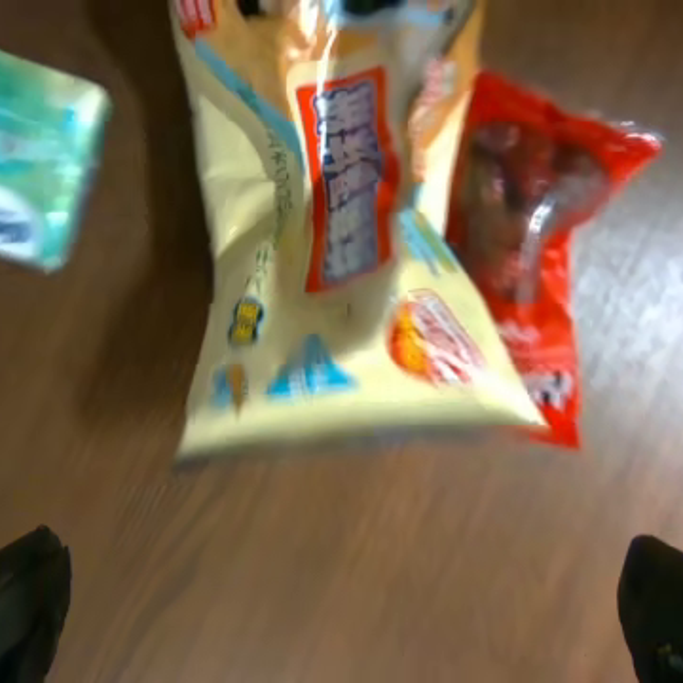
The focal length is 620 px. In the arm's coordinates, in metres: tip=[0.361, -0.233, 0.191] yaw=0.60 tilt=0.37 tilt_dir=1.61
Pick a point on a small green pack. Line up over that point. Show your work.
Small green pack: pixel (6, 154)
Where the gripper would land: (255, 362)
Offset right in the image ≈ -0.100 m
Offset up in the image ≈ 0.090 m
Image right, in the arm's axes = (cos(yaw), sin(yaw)) = (cos(0.60), sin(0.60)) = (0.825, 0.565)
Image up, in the arm's axes = (-sin(yaw), cos(yaw)) = (-0.565, 0.825)
Move = offset right · image right + offset up · image up = -0.100 · (0.825, 0.565) + 0.090 · (-0.565, 0.825) = (-0.133, 0.018) m
New position = tip + move = (0.361, -0.233) + (-0.133, 0.018) = (0.228, -0.215) m
Length of the move = √((-0.133)² + 0.018²) = 0.134 m
Already lined up (within 0.02 m)? 0.134 ≥ 0.02, so no
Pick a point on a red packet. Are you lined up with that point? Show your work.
Red packet: pixel (547, 226)
Where the gripper would land: (255, 362)
Offset right in the image ≈ 0.121 m
Offset up in the image ≈ 0.063 m
Image right, in the arm's axes = (cos(yaw), sin(yaw)) = (cos(0.60), sin(0.60)) = (0.825, 0.565)
Image up, in the arm's axes = (-sin(yaw), cos(yaw)) = (-0.565, 0.825)
Move = offset right · image right + offset up · image up = 0.121 · (0.825, 0.565) + 0.063 · (-0.565, 0.825) = (0.064, 0.120) m
New position = tip + move = (0.361, -0.233) + (0.064, 0.120) = (0.425, -0.113) m
Length of the move = √(0.064² + 0.120²) = 0.136 m
Lined up (within 0.02 m)? 0.136 ≥ 0.02, so no
